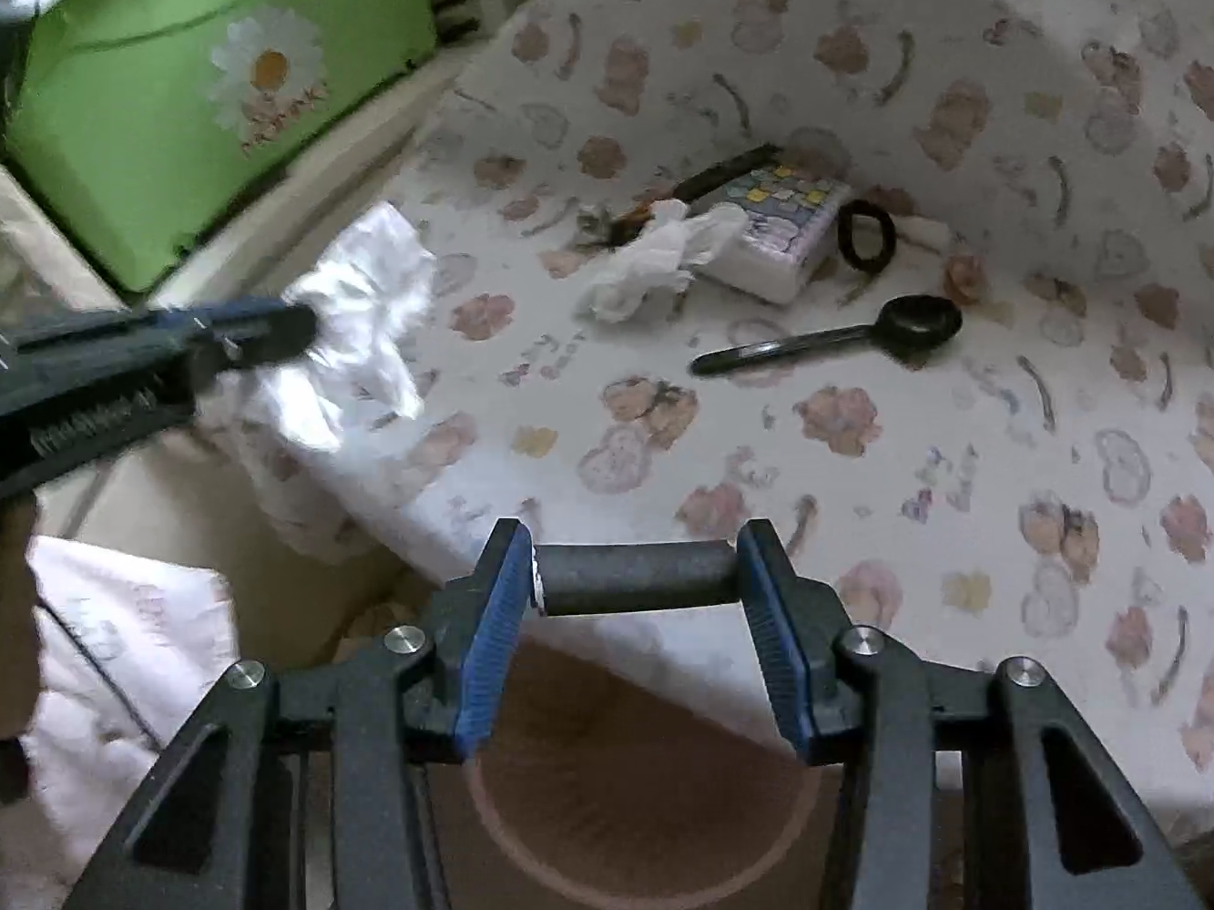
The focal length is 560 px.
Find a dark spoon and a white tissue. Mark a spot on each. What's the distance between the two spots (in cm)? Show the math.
Dark spoon: pixel (915, 323), depth ≈ 20.7 cm
White tissue: pixel (672, 245), depth ≈ 22.5 cm
Difference in the image plane ≈ 10.4 cm
Depth difference = 22.5 - 20.7 = 1.8 cm
Total distance = √(difference in the image plane² + depth difference²) = √(10.4² + 1.8²) = 10.6 cm
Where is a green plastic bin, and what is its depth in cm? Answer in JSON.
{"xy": [212, 40], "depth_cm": 26.4}
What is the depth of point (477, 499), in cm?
20.2
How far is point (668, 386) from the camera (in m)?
0.221
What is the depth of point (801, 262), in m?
0.217
